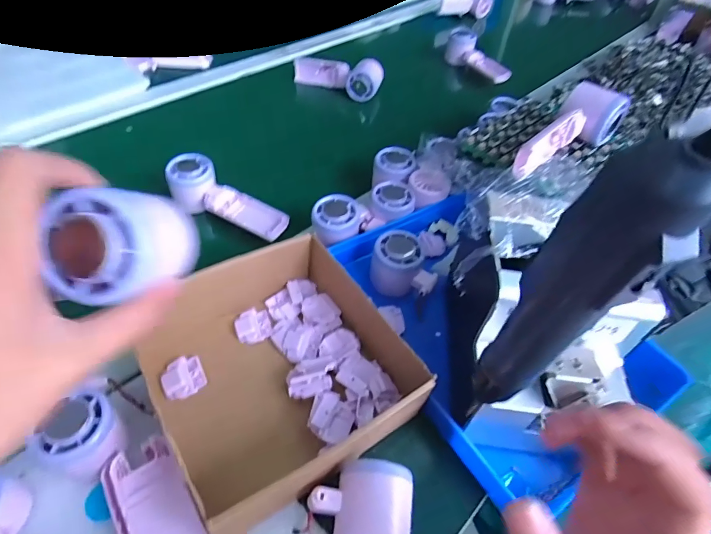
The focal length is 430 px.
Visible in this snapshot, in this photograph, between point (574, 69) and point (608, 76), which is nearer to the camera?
point (608, 76)

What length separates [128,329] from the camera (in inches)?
8.12

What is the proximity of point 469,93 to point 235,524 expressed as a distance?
953 millimetres

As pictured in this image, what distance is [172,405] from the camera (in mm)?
377

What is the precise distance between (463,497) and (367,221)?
1.029 ft

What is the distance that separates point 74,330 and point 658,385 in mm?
511

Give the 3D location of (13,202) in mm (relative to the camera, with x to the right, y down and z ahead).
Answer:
(-130, -25, 163)

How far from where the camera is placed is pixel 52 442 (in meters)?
0.307

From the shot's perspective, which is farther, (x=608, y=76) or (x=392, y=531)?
(x=608, y=76)

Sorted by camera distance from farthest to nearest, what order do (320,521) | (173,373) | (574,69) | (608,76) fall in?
(574,69), (608,76), (173,373), (320,521)

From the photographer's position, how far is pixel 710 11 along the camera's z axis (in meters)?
1.186

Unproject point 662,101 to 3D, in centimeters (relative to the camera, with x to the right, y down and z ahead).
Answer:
(55.1, -29.7, 77.2)

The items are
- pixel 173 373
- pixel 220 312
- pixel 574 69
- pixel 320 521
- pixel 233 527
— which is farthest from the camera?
pixel 574 69

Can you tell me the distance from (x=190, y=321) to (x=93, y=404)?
4.49 inches

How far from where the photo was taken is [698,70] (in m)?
0.920

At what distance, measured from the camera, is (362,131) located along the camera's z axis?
0.859 m

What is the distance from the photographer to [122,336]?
0.203m

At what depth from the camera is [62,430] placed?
1.023ft

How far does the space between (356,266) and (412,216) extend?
0.115 metres

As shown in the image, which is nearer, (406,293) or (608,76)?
(406,293)

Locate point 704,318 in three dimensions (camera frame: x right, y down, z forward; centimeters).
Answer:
(44.0, 6.4, 54.0)

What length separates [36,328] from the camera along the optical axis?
6.72 inches

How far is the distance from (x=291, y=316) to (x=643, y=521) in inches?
13.10
